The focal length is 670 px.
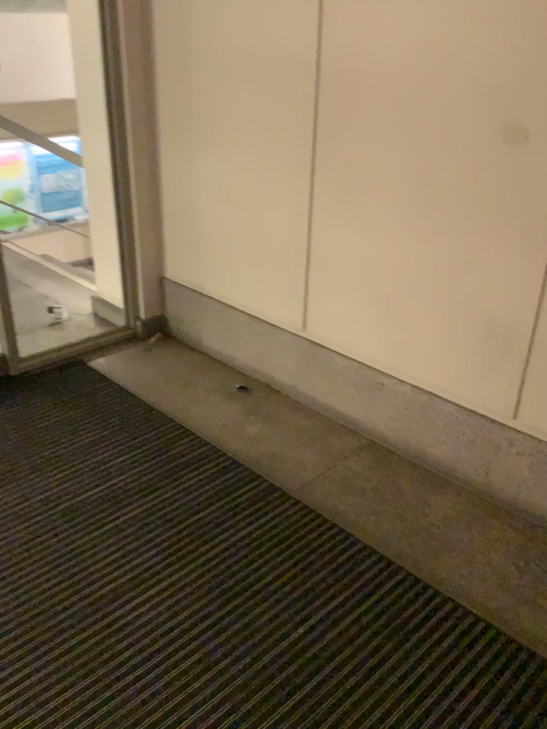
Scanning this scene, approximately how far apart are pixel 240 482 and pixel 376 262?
910 mm

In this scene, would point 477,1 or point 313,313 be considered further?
point 313,313

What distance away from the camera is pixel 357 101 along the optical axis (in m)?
2.19

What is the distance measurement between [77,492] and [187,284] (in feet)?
4.10

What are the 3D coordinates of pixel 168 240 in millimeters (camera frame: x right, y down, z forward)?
(-503, -595, 3190)

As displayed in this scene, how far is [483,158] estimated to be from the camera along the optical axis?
6.34 ft

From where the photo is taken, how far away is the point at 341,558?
2.03 metres

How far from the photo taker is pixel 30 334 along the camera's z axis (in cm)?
331

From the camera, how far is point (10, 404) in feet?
9.15

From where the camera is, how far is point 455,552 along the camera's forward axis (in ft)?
6.75

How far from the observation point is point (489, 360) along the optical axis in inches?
84.3

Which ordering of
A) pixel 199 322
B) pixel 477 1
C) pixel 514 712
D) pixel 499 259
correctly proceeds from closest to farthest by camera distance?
1. pixel 514 712
2. pixel 477 1
3. pixel 499 259
4. pixel 199 322

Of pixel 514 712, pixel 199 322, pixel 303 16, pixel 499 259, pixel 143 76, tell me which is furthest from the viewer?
pixel 199 322

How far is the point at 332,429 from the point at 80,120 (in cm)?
195

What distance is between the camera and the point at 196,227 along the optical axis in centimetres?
301

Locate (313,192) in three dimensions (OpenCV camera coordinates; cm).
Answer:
(15, -63, 246)

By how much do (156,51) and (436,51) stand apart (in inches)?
53.8

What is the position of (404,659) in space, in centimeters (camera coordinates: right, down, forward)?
(33, 75, 172)

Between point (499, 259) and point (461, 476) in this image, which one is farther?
point (461, 476)

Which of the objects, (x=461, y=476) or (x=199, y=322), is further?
(x=199, y=322)

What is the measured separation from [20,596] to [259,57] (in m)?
1.97

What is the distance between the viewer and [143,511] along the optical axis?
221 cm

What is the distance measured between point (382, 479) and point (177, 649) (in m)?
0.96
